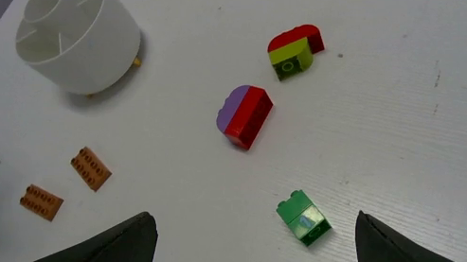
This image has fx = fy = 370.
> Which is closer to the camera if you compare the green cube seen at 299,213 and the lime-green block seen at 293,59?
the green cube
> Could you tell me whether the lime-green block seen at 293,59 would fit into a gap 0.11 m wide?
yes
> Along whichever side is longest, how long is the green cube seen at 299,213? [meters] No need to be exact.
approx. 0.05 m
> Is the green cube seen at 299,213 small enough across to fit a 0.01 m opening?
no
